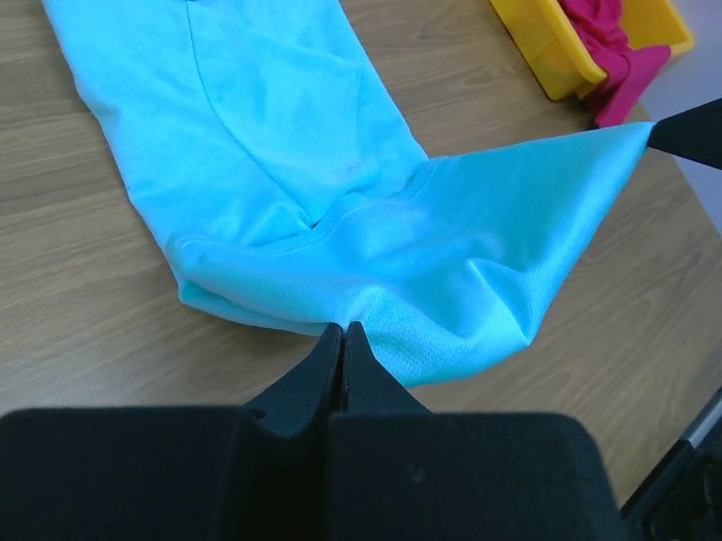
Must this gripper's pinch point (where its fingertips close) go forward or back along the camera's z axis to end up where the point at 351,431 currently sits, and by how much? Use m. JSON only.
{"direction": "back", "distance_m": 0.117}

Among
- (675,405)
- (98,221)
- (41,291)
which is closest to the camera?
(41,291)

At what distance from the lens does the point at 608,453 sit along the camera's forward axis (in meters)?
0.374

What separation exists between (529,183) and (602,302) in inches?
10.03

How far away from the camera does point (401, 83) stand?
0.403 metres

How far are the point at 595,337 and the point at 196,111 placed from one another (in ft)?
1.262

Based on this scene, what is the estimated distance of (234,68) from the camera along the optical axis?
0.314 metres

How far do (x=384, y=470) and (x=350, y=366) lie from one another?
2.81 inches

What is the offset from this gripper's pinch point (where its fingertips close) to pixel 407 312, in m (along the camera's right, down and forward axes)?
(0.022, -0.006, 0.005)

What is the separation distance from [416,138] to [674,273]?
13.31 inches

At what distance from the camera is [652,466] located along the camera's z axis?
39.0 cm

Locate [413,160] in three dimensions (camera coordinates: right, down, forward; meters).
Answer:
(0.040, -0.093, 0.356)

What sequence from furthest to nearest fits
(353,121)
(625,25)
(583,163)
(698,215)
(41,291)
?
(625,25) > (698,215) > (353,121) > (41,291) > (583,163)

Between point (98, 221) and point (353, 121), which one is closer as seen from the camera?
point (98, 221)

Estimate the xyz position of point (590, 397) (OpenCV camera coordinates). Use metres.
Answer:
(0.199, 0.106, 0.384)

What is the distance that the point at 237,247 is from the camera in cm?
26.8

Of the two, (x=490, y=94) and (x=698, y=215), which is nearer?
(x=490, y=94)

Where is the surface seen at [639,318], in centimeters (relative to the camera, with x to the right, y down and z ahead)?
(27.8, 4.3, 44.2)

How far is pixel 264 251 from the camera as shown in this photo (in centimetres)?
27.8

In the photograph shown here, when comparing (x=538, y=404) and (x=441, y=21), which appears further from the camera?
(x=441, y=21)

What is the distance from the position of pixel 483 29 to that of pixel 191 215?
390 mm

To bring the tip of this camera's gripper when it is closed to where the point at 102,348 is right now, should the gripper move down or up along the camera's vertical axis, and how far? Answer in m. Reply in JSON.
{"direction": "down", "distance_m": 0.022}

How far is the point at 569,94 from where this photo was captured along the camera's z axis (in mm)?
485

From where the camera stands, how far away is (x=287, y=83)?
332 mm

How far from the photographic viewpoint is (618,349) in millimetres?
416

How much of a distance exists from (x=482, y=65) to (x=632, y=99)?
0.189 m

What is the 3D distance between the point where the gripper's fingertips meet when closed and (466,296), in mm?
53
